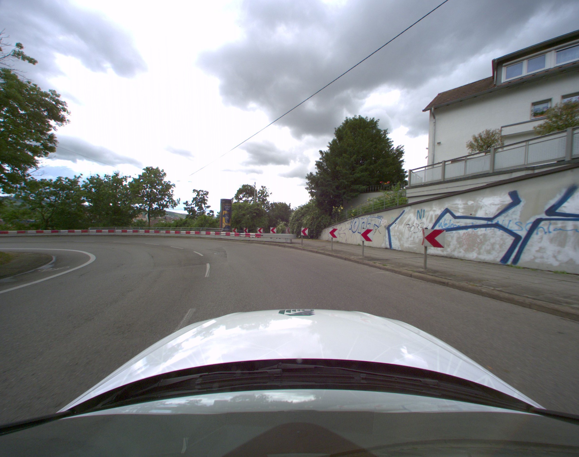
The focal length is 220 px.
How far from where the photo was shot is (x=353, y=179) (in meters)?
18.3

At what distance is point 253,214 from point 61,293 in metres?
28.0

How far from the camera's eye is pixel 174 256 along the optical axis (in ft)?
41.8

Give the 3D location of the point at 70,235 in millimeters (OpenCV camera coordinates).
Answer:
(-32551, 1231, 31541)

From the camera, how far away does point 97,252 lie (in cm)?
1682

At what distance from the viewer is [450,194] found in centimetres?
933

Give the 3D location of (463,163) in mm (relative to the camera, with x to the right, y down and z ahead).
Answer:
(7564, -2777, 9629)

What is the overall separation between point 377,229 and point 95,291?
13098 mm

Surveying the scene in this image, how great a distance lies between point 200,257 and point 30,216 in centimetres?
4234

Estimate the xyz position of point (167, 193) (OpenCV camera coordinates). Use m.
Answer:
(-21.38, -5.68, 36.66)

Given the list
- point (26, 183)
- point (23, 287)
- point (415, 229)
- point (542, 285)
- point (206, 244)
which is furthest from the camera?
point (206, 244)

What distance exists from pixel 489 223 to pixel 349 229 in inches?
355

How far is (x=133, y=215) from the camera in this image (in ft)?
123

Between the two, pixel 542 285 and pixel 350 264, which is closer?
pixel 542 285

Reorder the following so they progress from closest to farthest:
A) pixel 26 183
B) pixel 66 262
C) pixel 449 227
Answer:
pixel 449 227 < pixel 66 262 < pixel 26 183

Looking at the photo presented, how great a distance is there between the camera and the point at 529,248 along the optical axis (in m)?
6.78

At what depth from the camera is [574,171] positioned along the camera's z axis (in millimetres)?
6123

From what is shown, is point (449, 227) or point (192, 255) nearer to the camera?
point (449, 227)

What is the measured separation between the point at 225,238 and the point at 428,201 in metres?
19.9

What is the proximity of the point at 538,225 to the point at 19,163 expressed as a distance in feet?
70.2

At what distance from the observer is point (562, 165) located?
679cm

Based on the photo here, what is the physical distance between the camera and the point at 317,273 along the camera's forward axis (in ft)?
23.4

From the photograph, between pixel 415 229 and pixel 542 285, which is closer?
pixel 542 285
